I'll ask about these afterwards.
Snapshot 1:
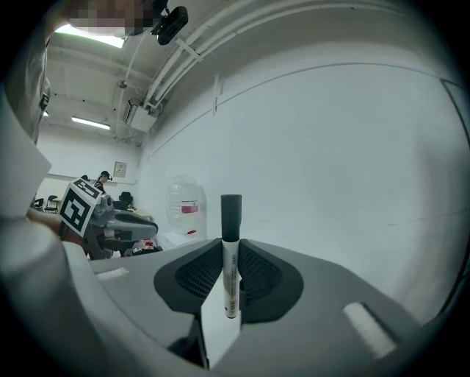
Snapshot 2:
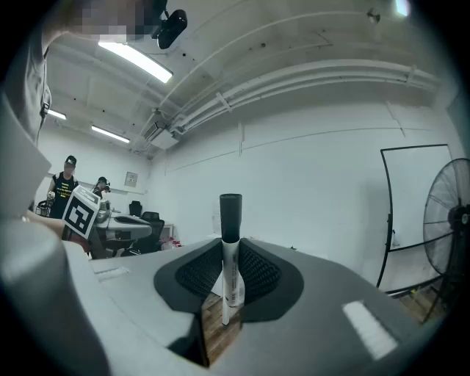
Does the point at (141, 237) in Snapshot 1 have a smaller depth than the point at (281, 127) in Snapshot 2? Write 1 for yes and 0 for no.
1

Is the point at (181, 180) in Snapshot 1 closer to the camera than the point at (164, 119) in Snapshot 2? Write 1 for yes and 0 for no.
1

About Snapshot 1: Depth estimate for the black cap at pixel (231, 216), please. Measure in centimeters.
9.7

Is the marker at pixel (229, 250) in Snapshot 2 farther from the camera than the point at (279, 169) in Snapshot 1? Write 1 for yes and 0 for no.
0

